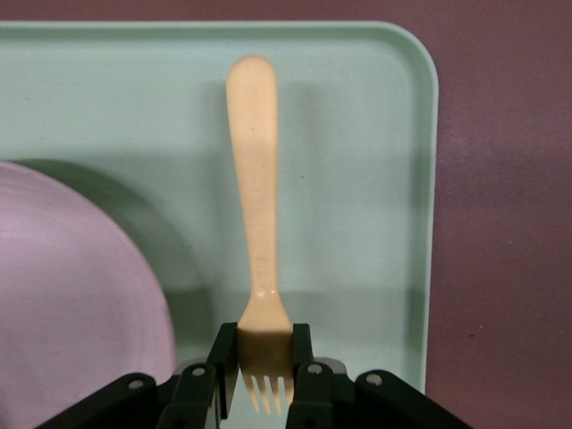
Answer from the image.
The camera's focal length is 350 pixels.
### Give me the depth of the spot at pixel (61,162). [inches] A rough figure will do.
7 inches

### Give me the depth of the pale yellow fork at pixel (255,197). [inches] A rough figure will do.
6 inches

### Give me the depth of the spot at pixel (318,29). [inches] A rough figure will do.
7 inches

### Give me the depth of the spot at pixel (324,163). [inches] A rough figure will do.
8 inches

